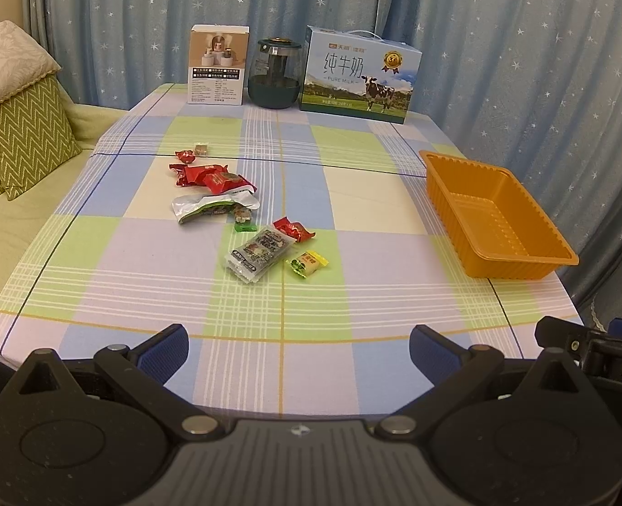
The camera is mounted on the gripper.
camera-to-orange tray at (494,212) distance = 581 mm
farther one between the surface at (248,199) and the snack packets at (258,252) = The surface at (248,199)
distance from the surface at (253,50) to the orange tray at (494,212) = 687 mm
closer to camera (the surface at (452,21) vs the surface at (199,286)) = The surface at (199,286)
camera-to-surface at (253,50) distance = 753 mm
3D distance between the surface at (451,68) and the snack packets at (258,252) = 882 mm
